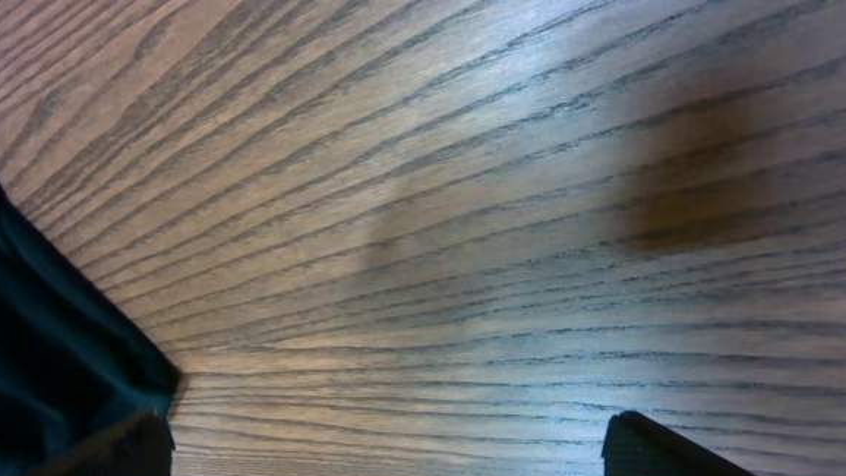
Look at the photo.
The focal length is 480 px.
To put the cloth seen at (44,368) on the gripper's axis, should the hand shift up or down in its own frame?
In the gripper frame, pointing straight at the cloth seen at (44,368) requires the gripper to move down.

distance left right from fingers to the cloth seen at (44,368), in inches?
The off-center distance of the cloth seen at (44,368) from the gripper centerline is 6.7 in to the left.

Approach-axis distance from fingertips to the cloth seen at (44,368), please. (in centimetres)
The fingertips would draw even with the cloth seen at (44,368) after a forward move of 11.8 cm.

